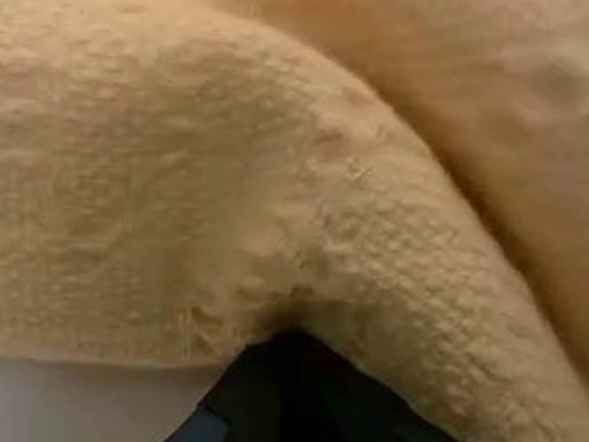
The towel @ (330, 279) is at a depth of 8 centimetres.
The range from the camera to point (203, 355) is 10 centimetres.
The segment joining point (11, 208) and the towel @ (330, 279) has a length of 5 centimetres.
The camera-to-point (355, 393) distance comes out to 8 centimetres.
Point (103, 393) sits 10 centimetres from the camera.
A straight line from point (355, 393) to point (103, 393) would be 5 centimetres long.
